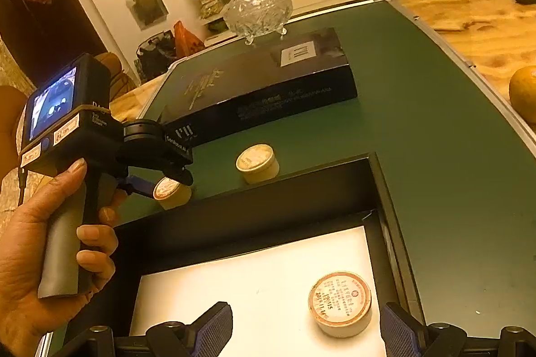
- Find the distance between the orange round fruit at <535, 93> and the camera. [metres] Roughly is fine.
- ~0.27 metres
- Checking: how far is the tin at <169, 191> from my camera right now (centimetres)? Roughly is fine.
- ~35 centimetres
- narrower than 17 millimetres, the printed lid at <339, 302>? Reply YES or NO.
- NO
